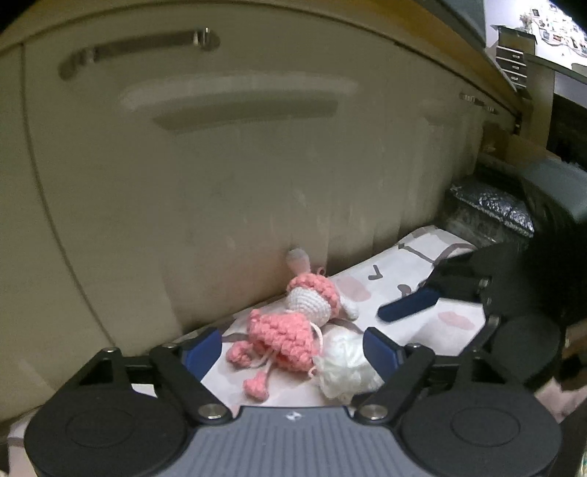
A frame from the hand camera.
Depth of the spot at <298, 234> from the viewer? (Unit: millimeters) about 281 mm
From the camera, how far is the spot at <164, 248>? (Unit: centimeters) about 19.8 cm
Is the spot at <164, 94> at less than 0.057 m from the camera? no
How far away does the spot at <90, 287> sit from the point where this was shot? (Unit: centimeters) about 16.9 cm
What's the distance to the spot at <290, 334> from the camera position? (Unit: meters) about 0.211 m
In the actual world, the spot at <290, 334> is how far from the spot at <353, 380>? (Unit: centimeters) about 6.1 cm
